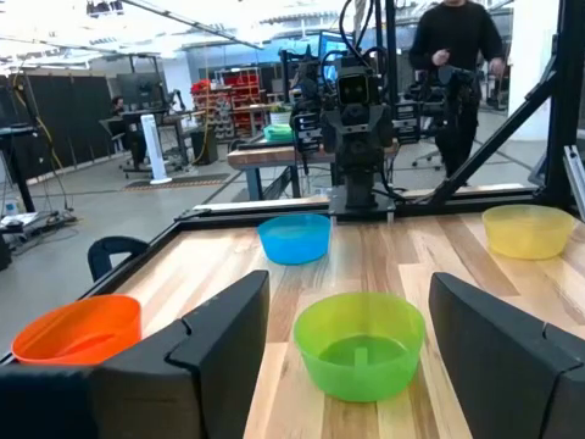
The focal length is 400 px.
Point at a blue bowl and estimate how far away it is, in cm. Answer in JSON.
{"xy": [306, 244], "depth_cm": 61.4}
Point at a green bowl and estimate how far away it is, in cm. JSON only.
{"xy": [360, 329], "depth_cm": 41.8}
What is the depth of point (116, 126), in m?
5.058
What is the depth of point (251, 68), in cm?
499.1
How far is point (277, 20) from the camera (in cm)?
488.0
